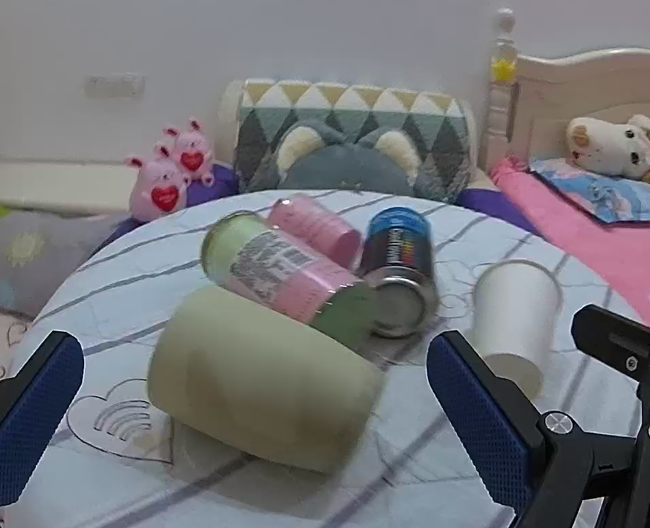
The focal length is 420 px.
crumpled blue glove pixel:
not in frame
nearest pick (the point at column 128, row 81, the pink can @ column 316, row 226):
the pink can @ column 316, row 226
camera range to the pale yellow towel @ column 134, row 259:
pale yellow towel not visible
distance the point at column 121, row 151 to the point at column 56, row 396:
1.494m
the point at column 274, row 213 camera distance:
0.363m
